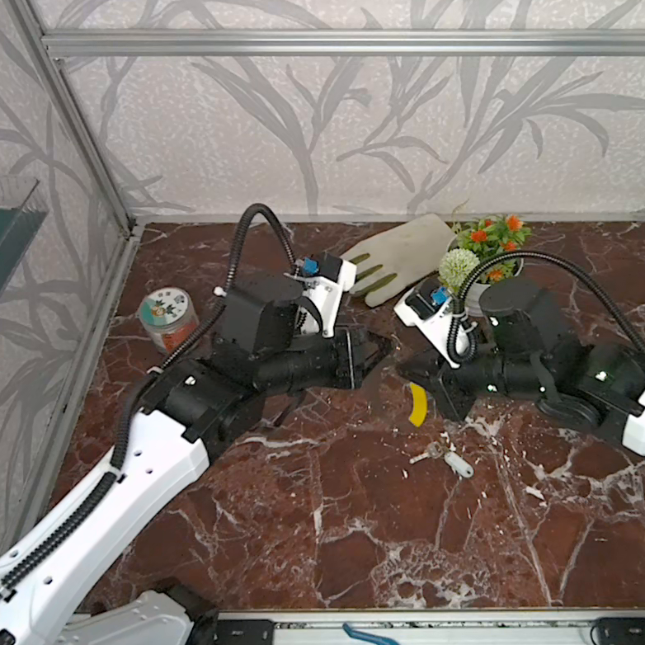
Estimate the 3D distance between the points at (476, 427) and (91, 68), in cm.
86.7
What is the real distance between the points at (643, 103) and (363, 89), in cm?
50.3
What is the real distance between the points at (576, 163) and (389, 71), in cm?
42.3
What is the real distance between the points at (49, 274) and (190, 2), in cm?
50.6
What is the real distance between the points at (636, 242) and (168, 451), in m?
1.006
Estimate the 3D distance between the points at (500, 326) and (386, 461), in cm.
43.3
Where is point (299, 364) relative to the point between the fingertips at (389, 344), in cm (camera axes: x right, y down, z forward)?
-9.1, 0.7, -11.5
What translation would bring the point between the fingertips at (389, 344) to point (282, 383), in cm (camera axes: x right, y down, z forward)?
-10.6, 2.4, -12.7
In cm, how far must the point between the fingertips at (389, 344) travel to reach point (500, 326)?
19.3
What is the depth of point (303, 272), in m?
0.660
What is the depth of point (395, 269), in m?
1.152
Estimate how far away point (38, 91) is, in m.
0.999
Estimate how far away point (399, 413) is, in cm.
96.7
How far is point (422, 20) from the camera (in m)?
0.965
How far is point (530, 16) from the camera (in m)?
0.965
